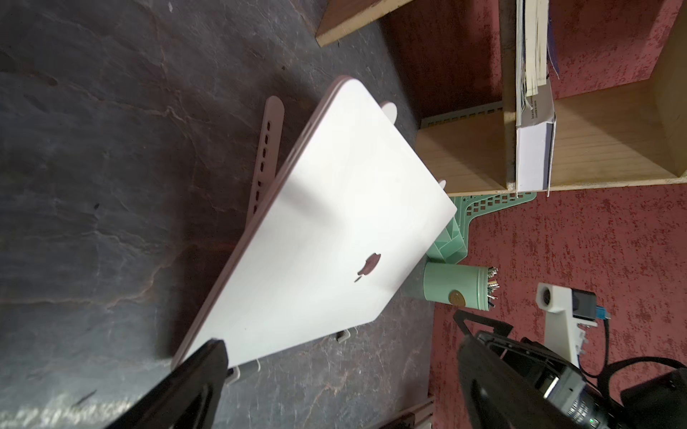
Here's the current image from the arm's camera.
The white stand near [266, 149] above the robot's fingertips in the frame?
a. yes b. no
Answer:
a.
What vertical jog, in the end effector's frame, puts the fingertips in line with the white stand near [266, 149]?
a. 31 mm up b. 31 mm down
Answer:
a.
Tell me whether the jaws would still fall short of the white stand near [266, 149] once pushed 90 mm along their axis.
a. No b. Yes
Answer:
b.
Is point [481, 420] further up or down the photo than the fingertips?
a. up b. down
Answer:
b.
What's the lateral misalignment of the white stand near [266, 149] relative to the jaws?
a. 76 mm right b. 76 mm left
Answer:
b.
